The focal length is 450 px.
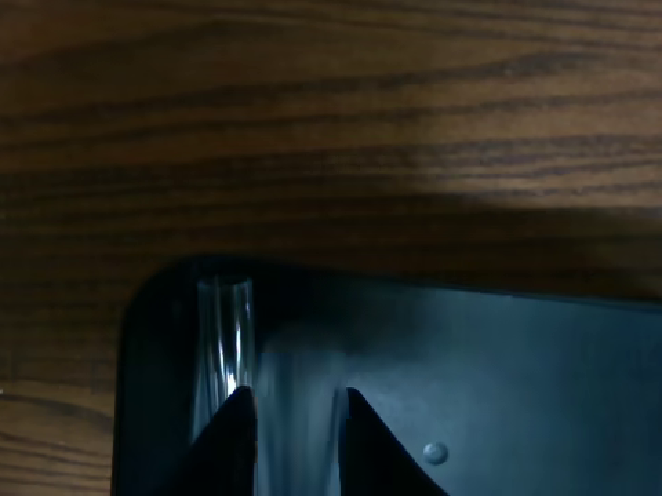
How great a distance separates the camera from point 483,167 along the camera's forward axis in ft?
0.478

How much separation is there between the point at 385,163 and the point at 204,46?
0.067 m

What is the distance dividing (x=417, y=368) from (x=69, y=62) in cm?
14.7

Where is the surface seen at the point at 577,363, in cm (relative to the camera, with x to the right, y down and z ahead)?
(8.0, 3.7, 15.1)

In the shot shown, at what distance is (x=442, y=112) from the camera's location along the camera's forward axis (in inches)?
5.63

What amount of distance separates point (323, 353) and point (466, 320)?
4.7 centimetres

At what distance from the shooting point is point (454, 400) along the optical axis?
0.150 metres

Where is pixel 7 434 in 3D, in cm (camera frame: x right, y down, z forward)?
(-11.2, 6.5, 14.4)

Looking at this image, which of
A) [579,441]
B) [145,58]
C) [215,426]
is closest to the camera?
[215,426]

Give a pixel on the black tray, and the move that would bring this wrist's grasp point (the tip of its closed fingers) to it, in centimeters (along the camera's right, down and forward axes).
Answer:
(550,401), offset (8.0, 1.5, 5.6)

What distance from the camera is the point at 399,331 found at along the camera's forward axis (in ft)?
0.478

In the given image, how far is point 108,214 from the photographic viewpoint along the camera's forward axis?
13.8 cm

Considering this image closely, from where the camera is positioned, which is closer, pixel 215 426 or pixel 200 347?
pixel 215 426

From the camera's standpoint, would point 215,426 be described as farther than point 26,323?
No

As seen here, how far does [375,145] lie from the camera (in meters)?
0.142

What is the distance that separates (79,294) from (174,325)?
33mm

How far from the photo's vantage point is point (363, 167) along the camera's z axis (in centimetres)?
14.3

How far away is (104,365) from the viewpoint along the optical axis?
14.4 centimetres
